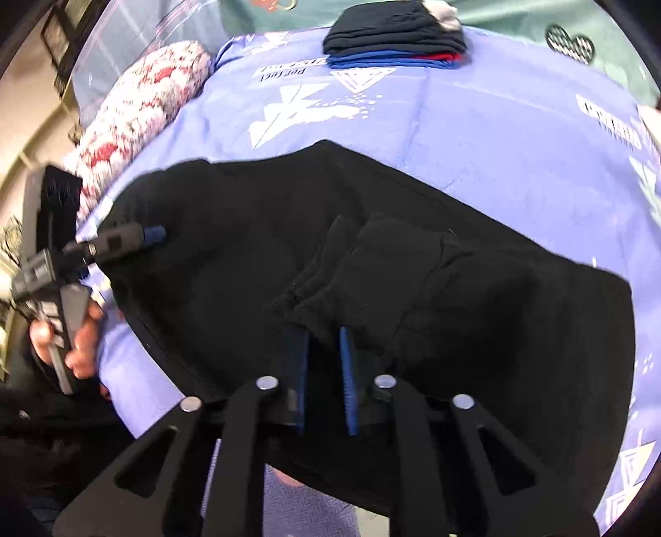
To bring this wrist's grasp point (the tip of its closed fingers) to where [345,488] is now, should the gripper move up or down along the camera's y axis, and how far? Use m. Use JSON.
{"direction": "down", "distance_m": 0.068}

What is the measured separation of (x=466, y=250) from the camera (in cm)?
13.3

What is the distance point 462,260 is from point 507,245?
1.88 inches

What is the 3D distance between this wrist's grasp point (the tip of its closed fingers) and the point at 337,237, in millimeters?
64

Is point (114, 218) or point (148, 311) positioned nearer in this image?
point (148, 311)

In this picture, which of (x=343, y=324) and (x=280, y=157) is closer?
(x=343, y=324)

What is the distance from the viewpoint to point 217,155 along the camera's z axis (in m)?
0.307

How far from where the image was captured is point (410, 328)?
12.4cm

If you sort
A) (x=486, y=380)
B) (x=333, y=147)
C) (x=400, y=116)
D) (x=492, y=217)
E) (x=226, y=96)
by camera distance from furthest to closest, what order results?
(x=226, y=96) → (x=400, y=116) → (x=333, y=147) → (x=492, y=217) → (x=486, y=380)

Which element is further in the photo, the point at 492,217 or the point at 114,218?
the point at 114,218

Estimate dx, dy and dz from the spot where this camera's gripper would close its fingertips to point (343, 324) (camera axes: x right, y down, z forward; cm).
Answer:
(0.8, -0.8, 0.1)

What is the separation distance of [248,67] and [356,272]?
589 mm

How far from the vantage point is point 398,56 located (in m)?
0.275

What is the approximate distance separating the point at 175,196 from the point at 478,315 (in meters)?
0.263

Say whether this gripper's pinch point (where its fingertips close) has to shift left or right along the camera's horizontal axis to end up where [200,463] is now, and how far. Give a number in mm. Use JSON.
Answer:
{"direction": "left", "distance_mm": 37}

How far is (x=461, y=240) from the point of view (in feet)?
0.477

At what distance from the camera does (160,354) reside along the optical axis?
0.147m

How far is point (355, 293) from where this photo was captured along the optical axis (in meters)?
0.135

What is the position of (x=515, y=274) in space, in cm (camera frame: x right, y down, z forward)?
(11.2, 0.3, 12.1)

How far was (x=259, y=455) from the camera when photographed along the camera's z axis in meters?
0.051

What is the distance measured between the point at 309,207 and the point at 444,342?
0.131 m

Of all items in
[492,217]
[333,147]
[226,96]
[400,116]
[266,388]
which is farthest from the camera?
[226,96]

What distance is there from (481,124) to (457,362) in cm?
25.1

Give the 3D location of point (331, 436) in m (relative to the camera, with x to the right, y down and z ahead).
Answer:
(0.002, 0.080, 0.103)

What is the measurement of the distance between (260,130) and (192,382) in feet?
1.042

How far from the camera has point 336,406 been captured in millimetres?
110

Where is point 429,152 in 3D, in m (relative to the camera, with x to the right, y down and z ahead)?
(0.096, -0.111, 0.207)
